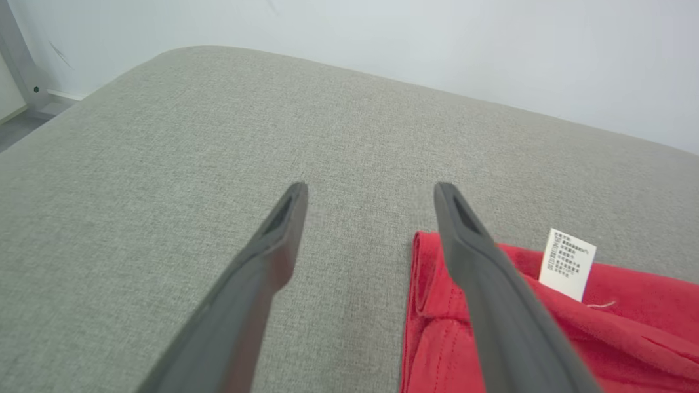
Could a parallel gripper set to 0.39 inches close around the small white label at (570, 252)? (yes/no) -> no
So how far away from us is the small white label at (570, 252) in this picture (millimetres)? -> about 165 millimetres
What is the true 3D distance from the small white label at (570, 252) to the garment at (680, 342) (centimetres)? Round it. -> about 7 centimetres
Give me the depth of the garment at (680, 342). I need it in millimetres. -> about 157 millimetres
